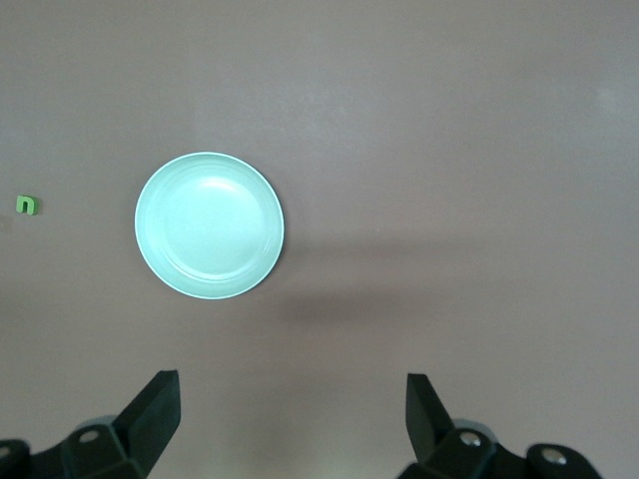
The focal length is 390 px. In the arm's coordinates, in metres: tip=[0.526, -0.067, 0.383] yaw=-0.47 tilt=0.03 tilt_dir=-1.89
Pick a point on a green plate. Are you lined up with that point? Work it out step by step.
Green plate: at (210, 225)
Spot straight below the gripper: (310, 242)
Offset right in the picture ≈ -0.137 m
Offset up in the picture ≈ 0.028 m
Picture right, in the arm's axes = (cos(yaw), sin(yaw)) = (cos(-0.47), sin(-0.47)) = (0.892, -0.453)
Picture up, in the arm's axes = (-sin(yaw), cos(yaw)) = (0.453, 0.892)
Move = offset right · picture right + offset up · picture up = -0.137 · (0.892, -0.453) + 0.028 · (0.453, 0.892) = (-0.110, 0.087) m
Target = tip + move = (0.526, -0.067) + (-0.110, 0.087) = (0.416, 0.020) m
Length of the move = √((-0.110)² + 0.087²) = 0.140 m
Lined up (within 0.02 m)? 0.140 ≥ 0.02, so no
